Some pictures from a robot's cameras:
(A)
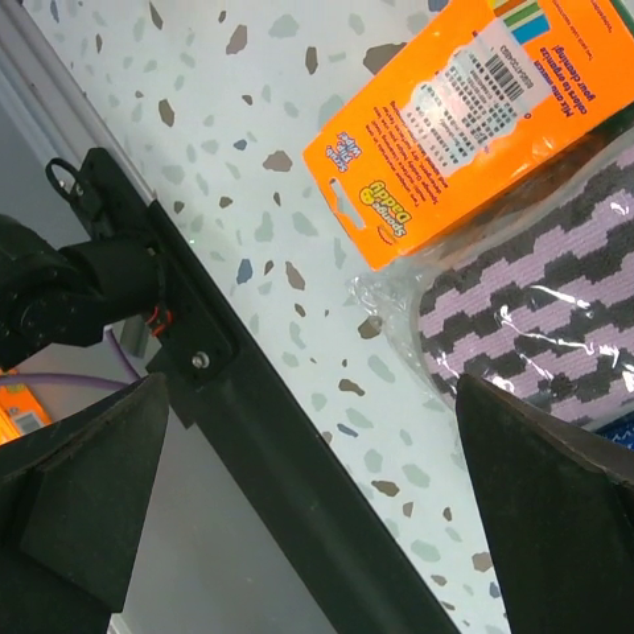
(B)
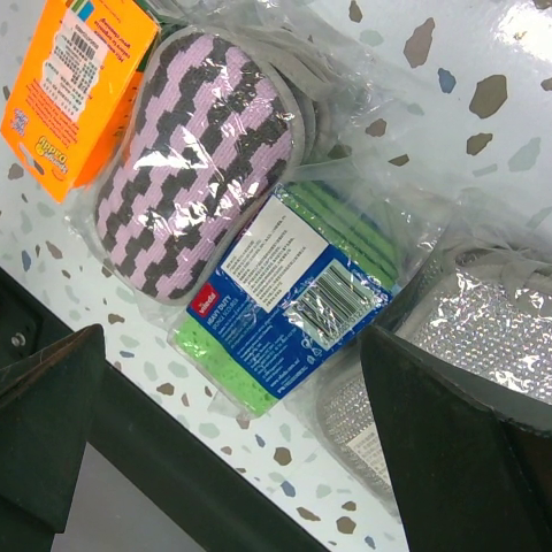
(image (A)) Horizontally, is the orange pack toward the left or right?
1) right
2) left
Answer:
1
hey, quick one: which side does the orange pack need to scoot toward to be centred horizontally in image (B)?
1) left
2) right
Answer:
2
